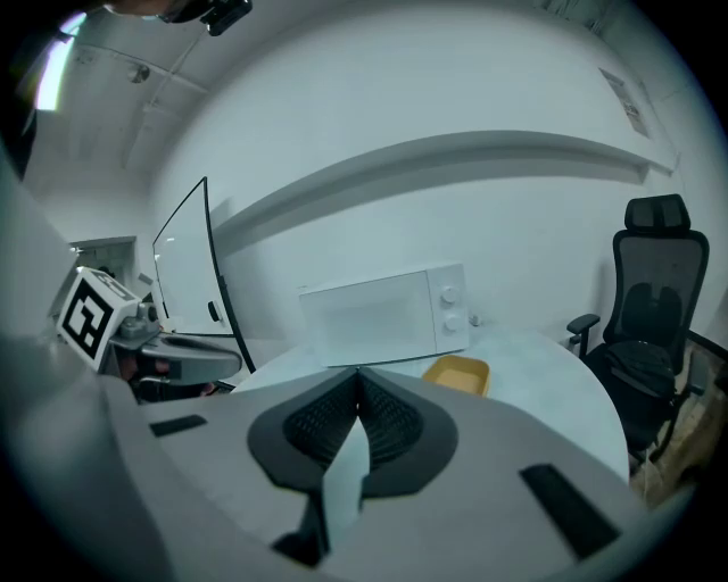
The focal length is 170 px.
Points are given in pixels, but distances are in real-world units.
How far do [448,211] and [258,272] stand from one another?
114.4 cm

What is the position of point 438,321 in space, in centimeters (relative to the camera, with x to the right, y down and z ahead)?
(19.7, 8.9, 42.3)

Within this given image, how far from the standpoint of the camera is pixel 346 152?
1.969 feet

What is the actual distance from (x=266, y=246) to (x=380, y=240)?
27.63 inches

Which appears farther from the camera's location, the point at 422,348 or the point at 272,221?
the point at 272,221

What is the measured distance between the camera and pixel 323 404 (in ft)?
0.225

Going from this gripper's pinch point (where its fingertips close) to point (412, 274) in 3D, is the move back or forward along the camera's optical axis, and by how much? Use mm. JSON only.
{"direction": "forward", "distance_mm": 305}

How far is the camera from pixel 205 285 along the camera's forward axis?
774 mm

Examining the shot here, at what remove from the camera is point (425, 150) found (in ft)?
1.984

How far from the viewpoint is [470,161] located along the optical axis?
1.993 feet

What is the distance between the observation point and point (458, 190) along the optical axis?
652 millimetres

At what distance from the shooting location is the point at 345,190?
2.569 ft

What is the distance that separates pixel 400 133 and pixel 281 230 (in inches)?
30.75

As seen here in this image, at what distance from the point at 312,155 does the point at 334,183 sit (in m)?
0.184

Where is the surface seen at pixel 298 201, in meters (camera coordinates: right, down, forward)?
(-0.354, -0.471, 0.857)

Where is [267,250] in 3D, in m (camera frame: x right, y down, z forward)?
(-0.588, -0.227, 0.972)

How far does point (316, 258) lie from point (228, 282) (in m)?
0.849

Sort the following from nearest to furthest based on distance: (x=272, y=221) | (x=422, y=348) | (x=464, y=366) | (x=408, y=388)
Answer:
(x=408, y=388), (x=464, y=366), (x=422, y=348), (x=272, y=221)

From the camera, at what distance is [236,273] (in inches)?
43.02

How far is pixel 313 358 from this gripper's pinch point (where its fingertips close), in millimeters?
572

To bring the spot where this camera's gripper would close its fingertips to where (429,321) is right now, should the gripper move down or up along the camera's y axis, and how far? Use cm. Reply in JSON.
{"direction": "down", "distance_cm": 3.6}

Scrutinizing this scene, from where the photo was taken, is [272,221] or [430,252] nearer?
[430,252]

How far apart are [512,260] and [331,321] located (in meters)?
0.829

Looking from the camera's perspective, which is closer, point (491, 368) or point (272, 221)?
point (491, 368)

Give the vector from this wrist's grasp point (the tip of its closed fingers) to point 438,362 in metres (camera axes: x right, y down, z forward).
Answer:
(0.173, 0.112, 0.235)

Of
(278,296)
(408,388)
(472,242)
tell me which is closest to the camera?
(408,388)

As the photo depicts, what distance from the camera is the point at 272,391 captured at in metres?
0.066
